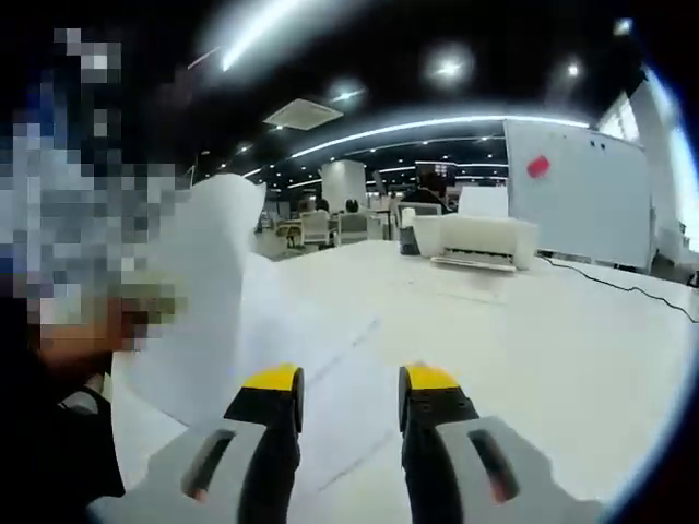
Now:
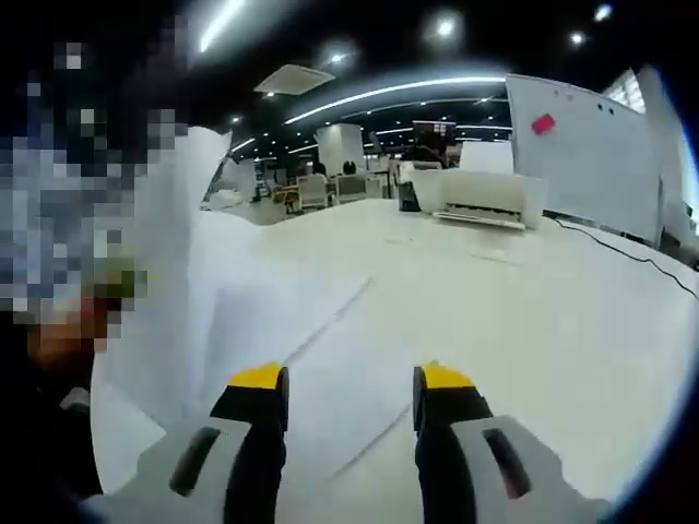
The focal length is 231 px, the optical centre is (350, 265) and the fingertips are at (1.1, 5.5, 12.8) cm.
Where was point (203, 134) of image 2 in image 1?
[241, 185]
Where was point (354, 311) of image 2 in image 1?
[360, 349]
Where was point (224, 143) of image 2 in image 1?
[261, 194]
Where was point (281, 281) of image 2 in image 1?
[295, 316]
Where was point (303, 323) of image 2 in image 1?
[315, 356]
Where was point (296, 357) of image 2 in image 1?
[311, 383]
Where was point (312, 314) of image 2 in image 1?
[324, 349]
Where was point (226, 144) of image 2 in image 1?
[262, 194]
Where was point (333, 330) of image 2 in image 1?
[342, 364]
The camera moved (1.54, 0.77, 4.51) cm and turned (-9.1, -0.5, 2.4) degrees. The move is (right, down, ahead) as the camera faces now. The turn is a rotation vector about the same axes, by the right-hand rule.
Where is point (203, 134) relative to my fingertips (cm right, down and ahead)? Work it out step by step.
Match in image 1: (241, 185)
Lens distortion: too large to triangulate
Depth: about 17.1 cm
Right of the camera: about -14.9 cm
Down from the camera: about -13.3 cm
Offset = (right, down, depth) - fingertips = (-14.9, -13.3, 17.1) - (1.1, 5.5, 12.8) = (-16.0, -18.8, 4.3) cm
Between the fingers? no
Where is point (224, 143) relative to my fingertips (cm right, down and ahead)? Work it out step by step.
Match in image 1: (261, 194)
Lens distortion: too large to triangulate
Depth: about 18.5 cm
Right of the camera: about -12.8 cm
Down from the camera: about -12.5 cm
Offset = (right, down, depth) - fingertips = (-12.8, -12.5, 18.5) - (1.1, 5.5, 12.8) = (-13.9, -18.0, 5.7) cm
Between the fingers? no
